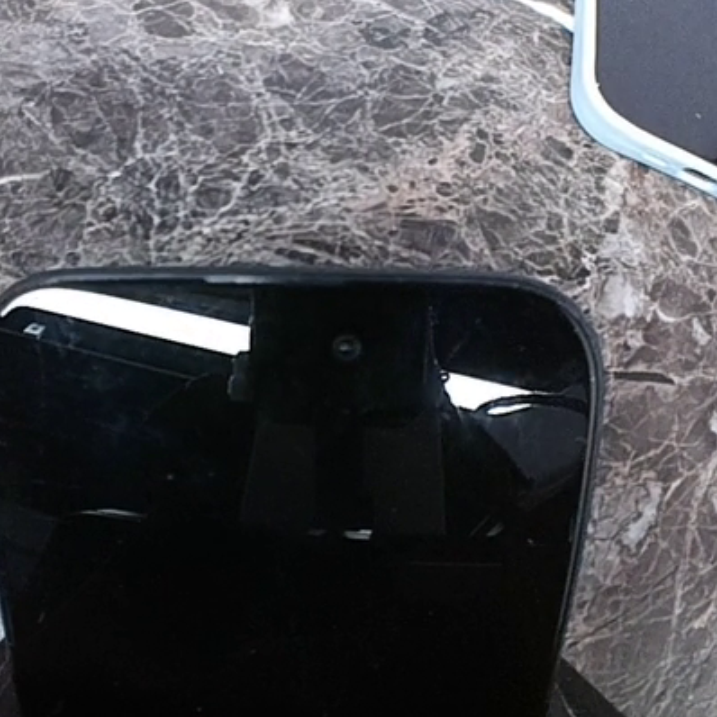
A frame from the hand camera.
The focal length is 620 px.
How far is the phone near (683, 76) from where the fingertips are? Tell me briefly.
Distance from the claw tips to the phone near (683, 76) is estimated at 0.170 meters.
